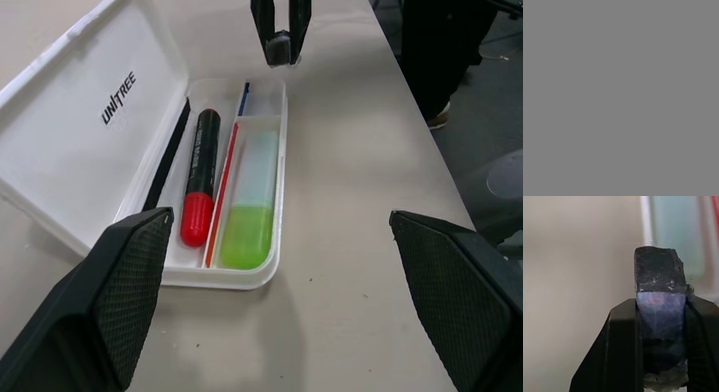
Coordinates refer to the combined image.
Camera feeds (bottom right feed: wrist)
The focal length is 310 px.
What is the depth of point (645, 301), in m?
0.087
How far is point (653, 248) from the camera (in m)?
0.108
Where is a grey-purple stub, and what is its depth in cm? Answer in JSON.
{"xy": [658, 297], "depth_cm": 8.7}
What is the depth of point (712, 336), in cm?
7.1
